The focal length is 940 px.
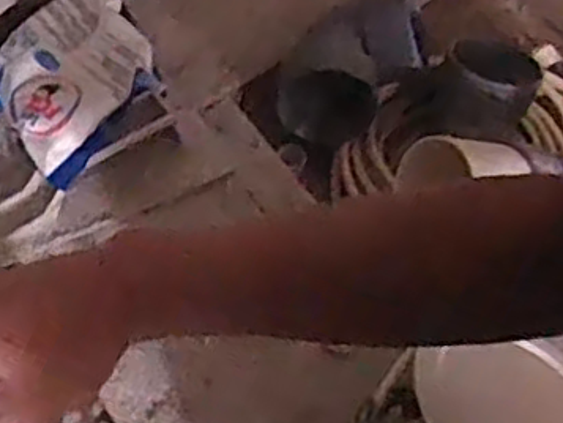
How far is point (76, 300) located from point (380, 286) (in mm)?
147

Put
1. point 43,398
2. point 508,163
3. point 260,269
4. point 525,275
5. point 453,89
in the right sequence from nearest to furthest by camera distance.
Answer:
point 43,398, point 260,269, point 525,275, point 508,163, point 453,89

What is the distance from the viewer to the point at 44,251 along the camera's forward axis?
0.684 m

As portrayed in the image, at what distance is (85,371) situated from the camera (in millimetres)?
385

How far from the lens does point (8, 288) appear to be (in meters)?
0.369

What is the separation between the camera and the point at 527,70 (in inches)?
31.37

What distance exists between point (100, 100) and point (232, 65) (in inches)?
6.20

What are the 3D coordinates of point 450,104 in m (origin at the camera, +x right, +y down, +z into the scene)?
(0.137, -0.087, 0.778)

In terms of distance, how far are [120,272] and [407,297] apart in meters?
0.143

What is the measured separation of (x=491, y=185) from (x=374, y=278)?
0.070 meters

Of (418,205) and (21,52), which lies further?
(21,52)

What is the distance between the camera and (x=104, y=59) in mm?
694

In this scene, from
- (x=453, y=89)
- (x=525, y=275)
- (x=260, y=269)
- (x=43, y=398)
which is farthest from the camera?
(x=453, y=89)

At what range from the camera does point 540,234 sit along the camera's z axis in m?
0.463

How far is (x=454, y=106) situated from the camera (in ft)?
2.550

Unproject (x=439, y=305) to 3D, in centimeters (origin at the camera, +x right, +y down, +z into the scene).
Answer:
(7.6, 4.5, 46.0)

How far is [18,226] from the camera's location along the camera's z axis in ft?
2.293

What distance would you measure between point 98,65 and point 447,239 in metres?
0.344

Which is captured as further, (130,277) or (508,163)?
(508,163)

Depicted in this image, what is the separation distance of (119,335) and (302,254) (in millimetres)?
92

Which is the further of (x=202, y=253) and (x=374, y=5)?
(x=374, y=5)

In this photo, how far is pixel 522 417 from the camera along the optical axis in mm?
629

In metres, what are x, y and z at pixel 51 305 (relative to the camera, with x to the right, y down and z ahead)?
(-0.094, 0.038, 0.376)
